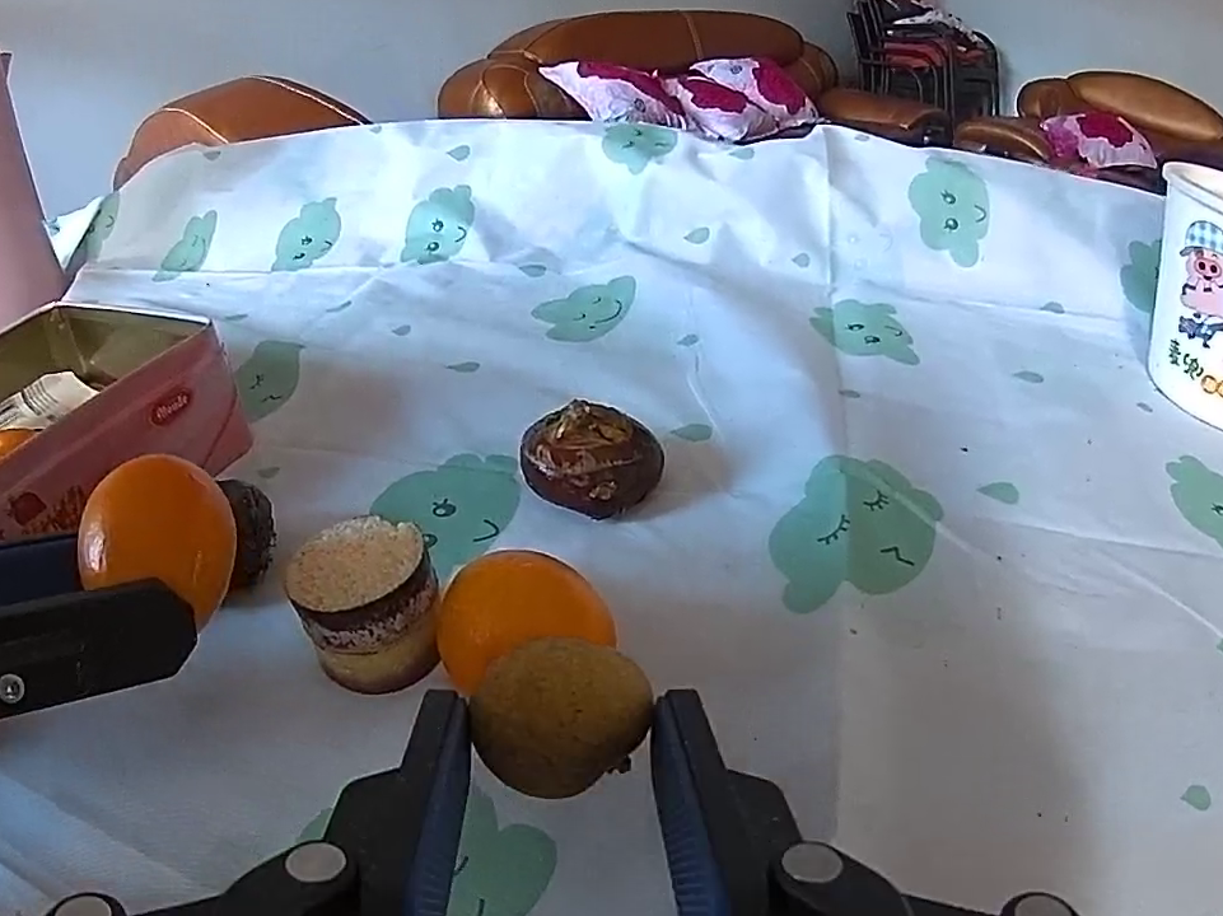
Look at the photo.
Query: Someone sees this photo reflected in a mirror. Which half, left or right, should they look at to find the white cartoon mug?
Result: left
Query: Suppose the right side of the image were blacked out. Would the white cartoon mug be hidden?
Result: yes
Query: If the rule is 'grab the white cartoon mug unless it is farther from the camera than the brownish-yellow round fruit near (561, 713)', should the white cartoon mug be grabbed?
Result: no
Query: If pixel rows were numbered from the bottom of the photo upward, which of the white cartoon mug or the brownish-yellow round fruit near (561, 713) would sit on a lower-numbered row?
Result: the brownish-yellow round fruit
